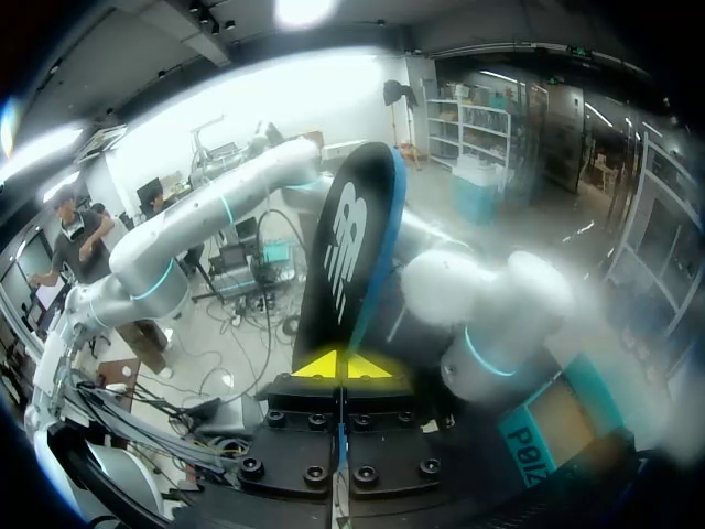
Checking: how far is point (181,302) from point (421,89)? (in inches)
Straight line: 216.6 inches.
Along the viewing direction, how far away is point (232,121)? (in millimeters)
Point (232,121) sits about 3294 millimeters away.
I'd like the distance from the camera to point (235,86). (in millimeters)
Roughly 2896 millimeters.
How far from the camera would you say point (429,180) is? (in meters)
Looks like 3.782 meters.
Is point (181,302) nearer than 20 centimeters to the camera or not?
no
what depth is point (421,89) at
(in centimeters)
The depth is 373.5 centimeters.
